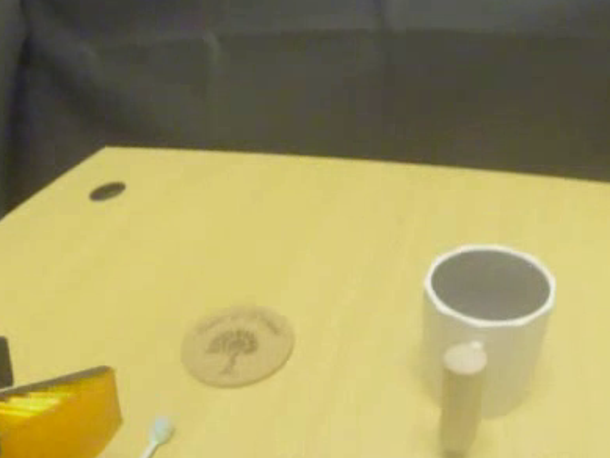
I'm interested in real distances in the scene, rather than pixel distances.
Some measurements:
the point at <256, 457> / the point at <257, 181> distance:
0.419 meters.
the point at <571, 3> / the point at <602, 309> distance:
0.413 meters.
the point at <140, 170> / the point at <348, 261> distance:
0.419 meters.
